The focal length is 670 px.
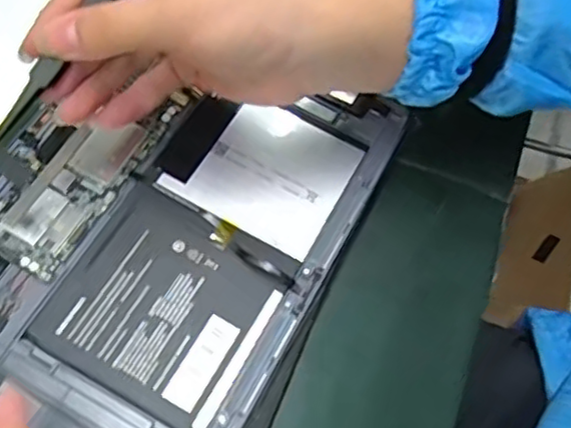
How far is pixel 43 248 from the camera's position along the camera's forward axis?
1.001 feet

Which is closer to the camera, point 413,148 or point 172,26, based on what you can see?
point 172,26

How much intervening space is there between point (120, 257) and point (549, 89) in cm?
21.7

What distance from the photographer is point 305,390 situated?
0.303 meters

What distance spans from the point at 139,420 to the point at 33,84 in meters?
0.151

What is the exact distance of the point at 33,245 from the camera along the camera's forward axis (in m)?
0.305

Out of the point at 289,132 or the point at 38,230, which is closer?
the point at 38,230

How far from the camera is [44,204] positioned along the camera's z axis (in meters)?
0.316

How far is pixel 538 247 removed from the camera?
936 mm

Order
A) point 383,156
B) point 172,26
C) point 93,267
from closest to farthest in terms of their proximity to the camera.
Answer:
point 172,26
point 93,267
point 383,156

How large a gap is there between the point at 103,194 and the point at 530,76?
0.210 m

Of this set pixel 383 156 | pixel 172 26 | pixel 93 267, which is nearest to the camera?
pixel 172 26

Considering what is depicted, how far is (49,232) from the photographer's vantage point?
1.015ft

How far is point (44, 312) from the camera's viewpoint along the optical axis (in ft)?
0.958

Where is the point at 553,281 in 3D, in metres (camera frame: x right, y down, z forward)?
(0.361, 0.092, 0.929)

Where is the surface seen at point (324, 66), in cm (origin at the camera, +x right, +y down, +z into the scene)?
(1.6, -6.4, 29.4)

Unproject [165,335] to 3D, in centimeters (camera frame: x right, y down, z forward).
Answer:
(-5.4, 5.5, 29.4)

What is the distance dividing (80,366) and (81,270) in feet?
0.149

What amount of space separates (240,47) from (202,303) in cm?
11.5

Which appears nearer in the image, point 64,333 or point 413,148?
point 64,333

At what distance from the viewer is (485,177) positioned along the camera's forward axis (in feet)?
1.234

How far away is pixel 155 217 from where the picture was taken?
0.320 m

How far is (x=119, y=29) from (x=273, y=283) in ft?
0.431
